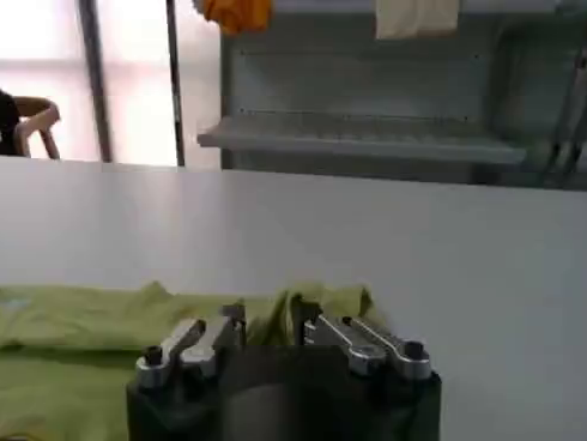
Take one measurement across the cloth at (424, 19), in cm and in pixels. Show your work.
Actual span ≈ 18.8 cm
Edge pixels: (376, 19), (457, 19)
Span in the image = 457 - 376 = 81 px
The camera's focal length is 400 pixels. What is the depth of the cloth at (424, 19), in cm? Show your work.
Depth = focal length × actual span / span in the image = 400 × 18.8 / 81 = 92.8 cm
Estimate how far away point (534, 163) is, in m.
0.999
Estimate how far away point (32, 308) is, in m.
0.296
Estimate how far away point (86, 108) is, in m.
1.897
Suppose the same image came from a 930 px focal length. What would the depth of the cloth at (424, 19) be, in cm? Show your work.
Depth = focal length × actual span / span in the image = 930 × 18.8 / 81 = 215.9 cm
